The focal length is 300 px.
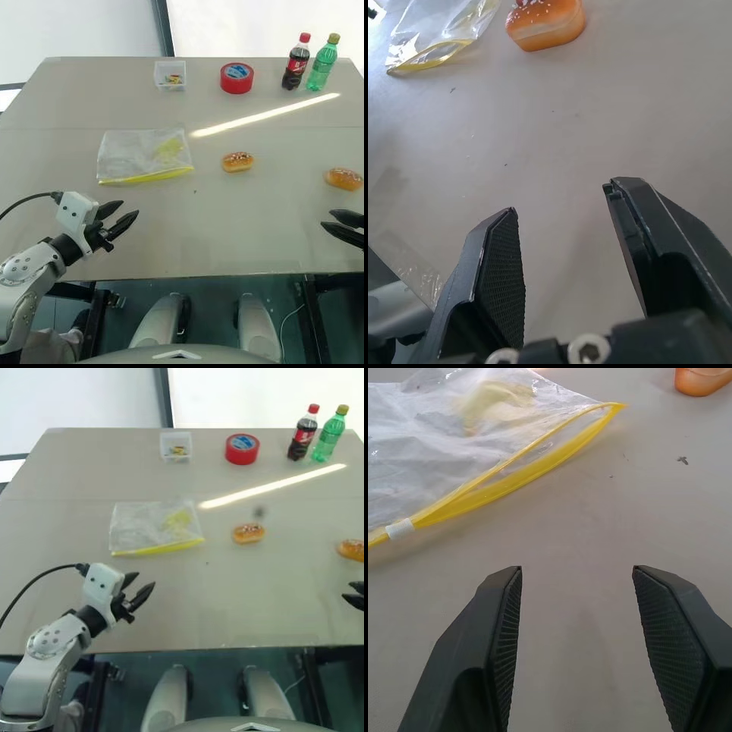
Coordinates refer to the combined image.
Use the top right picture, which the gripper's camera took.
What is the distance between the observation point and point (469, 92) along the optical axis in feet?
0.991

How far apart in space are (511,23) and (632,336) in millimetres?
285

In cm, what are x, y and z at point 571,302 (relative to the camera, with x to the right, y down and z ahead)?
(1.0, 5.7, 14.2)

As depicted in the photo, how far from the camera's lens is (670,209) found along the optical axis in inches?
2.82

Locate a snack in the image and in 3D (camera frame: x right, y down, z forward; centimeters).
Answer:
(546,23), at (-0.4, -13.8, 26.0)

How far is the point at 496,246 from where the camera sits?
0.257ft

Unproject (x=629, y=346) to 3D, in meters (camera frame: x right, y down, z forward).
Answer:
(0.016, 0.033, 0.061)

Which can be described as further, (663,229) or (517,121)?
(517,121)

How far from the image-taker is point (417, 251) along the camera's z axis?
0.223 meters

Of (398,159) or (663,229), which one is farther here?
(398,159)

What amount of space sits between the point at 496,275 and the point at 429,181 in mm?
211

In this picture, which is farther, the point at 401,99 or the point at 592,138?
the point at 401,99

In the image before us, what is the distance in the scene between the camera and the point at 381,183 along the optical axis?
0.300 m

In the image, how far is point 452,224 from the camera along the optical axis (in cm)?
22.0

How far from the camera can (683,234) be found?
0.215 ft

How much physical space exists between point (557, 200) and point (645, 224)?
12.2 cm

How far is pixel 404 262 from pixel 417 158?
0.109m

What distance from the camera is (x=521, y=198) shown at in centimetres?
20.0
